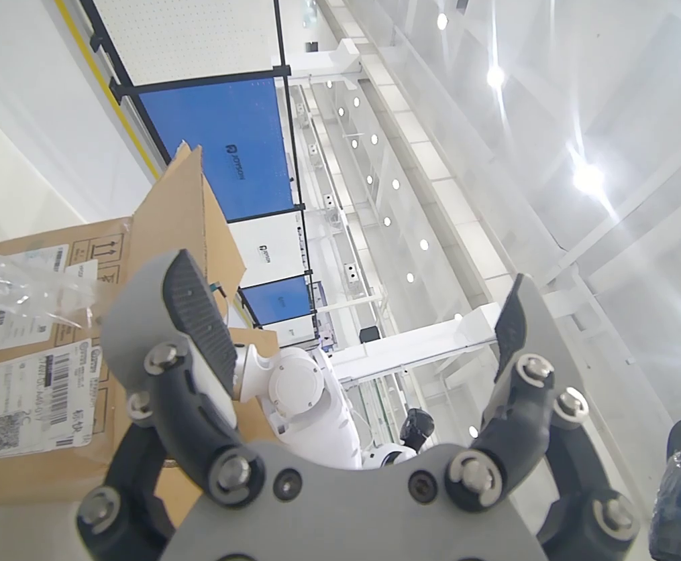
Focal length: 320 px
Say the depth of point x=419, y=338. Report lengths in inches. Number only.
220.7
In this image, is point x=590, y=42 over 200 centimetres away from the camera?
yes
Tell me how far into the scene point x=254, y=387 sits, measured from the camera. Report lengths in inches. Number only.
17.3
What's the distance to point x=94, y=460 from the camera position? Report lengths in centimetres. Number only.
23.0
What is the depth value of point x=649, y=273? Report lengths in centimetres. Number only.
318.0
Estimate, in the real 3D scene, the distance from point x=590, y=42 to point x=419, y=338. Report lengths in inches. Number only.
181.2
